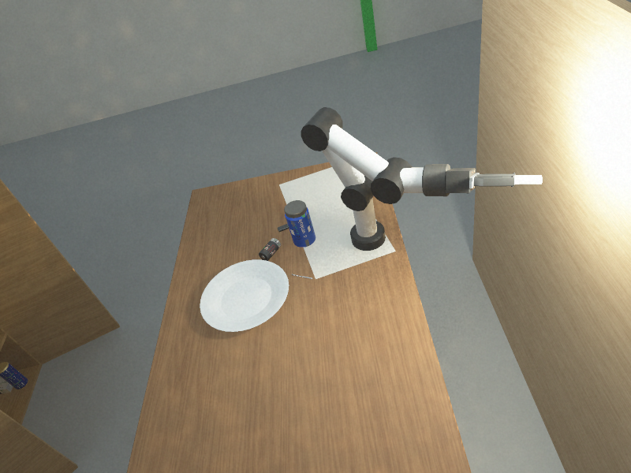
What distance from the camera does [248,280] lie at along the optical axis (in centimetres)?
122.5

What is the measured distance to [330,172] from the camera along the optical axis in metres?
1.514

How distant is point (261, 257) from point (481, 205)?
848mm

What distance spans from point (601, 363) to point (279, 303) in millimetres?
712

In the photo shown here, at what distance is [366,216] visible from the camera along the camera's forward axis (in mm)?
1159

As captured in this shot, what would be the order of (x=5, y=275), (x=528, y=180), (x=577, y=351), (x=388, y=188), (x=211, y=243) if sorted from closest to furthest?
1. (x=528, y=180)
2. (x=388, y=188)
3. (x=577, y=351)
4. (x=211, y=243)
5. (x=5, y=275)

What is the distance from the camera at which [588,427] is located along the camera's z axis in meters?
1.100

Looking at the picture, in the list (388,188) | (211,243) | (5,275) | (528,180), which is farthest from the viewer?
(5,275)

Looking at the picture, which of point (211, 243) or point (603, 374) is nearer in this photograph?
point (603, 374)

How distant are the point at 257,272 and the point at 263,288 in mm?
57

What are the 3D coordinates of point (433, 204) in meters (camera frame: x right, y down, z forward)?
(0.570, -0.154, 2.237)

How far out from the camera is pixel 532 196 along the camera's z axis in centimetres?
116.8

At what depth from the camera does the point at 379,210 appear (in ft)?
4.362

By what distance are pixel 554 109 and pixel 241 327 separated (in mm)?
837

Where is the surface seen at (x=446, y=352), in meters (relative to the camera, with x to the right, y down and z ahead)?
(0.467, 0.416, 1.654)

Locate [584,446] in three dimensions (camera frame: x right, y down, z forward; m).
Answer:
(0.663, 0.518, 1.140)

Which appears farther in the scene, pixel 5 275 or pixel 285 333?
pixel 5 275

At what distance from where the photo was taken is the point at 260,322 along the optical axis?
109.4cm

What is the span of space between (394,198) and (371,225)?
8.36 inches

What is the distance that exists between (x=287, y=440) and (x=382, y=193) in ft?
1.746

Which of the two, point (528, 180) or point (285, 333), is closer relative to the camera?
point (528, 180)

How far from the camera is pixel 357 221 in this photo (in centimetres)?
118.0

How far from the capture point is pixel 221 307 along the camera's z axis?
3.848ft
